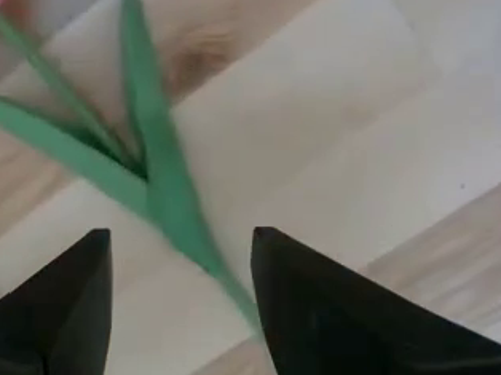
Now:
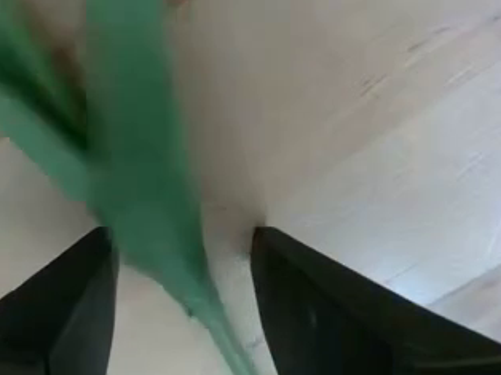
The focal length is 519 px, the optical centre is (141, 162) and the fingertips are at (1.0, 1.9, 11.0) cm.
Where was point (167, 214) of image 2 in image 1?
[186, 207]
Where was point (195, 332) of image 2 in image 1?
[210, 282]
